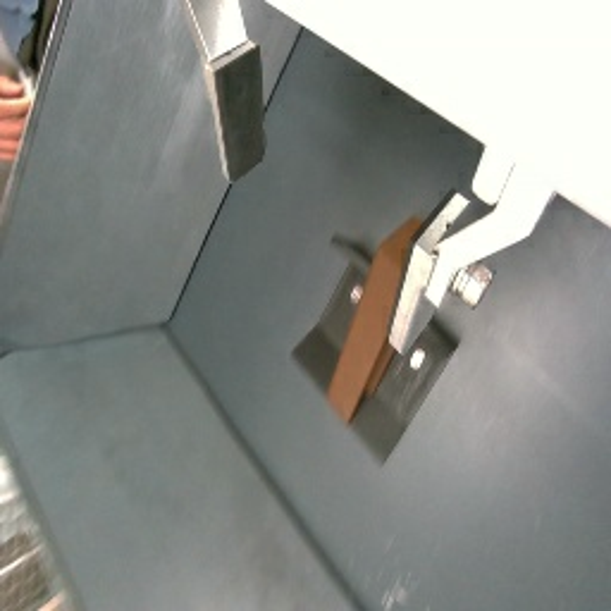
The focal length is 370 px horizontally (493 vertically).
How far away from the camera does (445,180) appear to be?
34.7 cm

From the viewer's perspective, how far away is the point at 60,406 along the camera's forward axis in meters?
0.453

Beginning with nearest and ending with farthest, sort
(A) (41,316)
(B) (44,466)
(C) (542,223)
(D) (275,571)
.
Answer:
1. (C) (542,223)
2. (D) (275,571)
3. (B) (44,466)
4. (A) (41,316)

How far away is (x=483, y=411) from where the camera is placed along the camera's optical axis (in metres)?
0.333

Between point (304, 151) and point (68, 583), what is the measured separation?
0.421 metres

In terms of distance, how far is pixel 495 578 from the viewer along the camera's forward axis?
32.9cm

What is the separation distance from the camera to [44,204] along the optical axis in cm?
42.9

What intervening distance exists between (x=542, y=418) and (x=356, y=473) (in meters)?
0.175

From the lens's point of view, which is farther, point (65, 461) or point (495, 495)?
point (65, 461)

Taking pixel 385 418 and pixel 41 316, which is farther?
pixel 41 316

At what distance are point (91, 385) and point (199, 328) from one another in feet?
0.472

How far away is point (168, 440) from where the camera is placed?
444 millimetres

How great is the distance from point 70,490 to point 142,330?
0.545 feet

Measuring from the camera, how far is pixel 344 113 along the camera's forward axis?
391mm

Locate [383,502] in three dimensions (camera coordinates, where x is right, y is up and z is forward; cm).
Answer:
(8.6, -15.0, 37.6)

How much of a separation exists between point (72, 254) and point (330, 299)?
31.9 centimetres

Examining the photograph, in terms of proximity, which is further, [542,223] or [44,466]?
[44,466]

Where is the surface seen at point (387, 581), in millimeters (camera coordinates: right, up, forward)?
(90, -209, 373)

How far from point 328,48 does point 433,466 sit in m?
0.340

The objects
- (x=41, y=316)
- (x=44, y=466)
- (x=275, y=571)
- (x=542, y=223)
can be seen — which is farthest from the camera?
(x=41, y=316)

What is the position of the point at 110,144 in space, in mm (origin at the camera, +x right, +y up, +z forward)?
(-212, 137, 418)

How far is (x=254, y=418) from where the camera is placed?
447mm

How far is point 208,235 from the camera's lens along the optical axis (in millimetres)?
479
